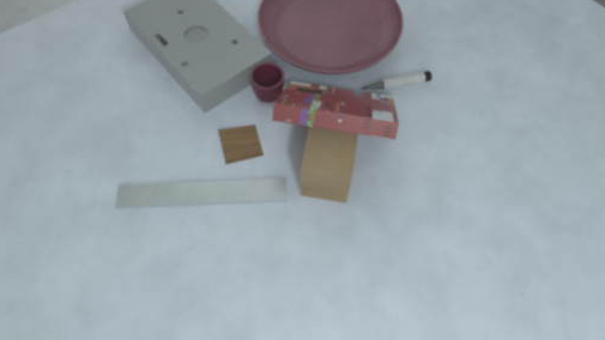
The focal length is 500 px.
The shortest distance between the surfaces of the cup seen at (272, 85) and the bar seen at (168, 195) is 12.5 cm.
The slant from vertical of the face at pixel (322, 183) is 0 deg.
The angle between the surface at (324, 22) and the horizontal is 0 deg.
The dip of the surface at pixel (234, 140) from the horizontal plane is 9 deg.
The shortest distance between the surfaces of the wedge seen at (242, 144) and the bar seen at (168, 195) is 2.7 cm.
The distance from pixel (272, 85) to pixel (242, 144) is 10.7 cm.
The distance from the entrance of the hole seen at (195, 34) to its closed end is 0.7 cm.
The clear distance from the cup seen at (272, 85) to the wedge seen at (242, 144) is 3.9 cm.
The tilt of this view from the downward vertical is 28 deg.
